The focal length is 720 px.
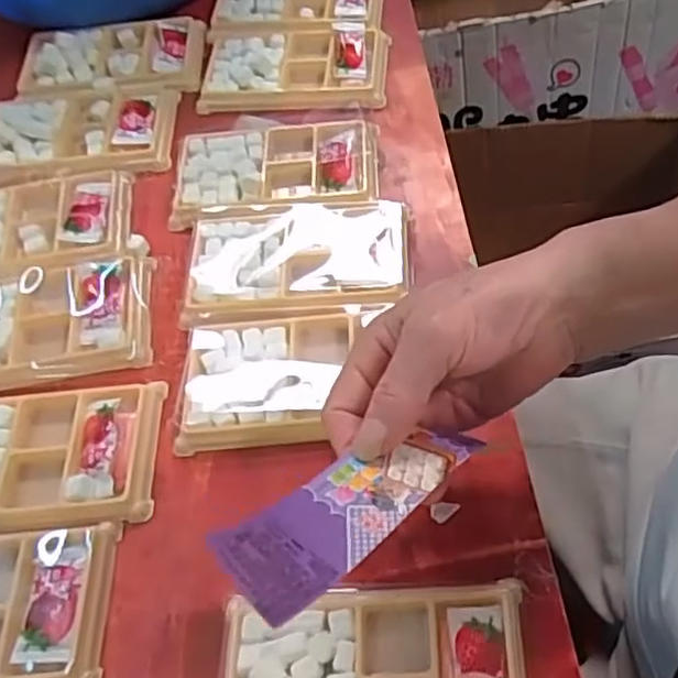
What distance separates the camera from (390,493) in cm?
27.4

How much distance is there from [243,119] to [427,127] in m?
0.134

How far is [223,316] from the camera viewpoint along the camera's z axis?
43.8 cm

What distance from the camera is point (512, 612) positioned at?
323 millimetres

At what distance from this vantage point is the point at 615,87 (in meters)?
0.819

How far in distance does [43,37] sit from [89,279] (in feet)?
0.828

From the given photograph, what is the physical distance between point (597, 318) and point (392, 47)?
34.8cm

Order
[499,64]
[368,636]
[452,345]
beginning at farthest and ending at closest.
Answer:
[499,64] → [368,636] → [452,345]

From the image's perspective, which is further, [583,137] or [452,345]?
[583,137]

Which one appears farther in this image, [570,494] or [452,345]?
[570,494]

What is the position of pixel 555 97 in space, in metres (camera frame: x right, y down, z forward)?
(0.255, -0.284, 0.822)

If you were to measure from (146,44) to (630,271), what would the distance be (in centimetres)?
44.9

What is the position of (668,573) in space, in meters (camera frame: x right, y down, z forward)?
(0.167, 0.119, 0.343)

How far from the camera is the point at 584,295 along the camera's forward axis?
0.975ft

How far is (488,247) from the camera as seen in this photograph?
93.6cm

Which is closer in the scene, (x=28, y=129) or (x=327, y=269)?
(x=327, y=269)

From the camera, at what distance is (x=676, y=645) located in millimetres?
322

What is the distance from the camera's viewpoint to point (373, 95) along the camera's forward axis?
0.528 metres

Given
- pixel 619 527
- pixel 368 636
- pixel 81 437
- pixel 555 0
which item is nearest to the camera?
pixel 368 636

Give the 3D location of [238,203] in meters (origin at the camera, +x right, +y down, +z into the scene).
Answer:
(-0.063, -0.088, 0.486)

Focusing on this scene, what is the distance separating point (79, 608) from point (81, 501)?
0.172ft

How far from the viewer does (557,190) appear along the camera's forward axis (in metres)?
0.886

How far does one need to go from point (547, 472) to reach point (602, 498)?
0.136ft
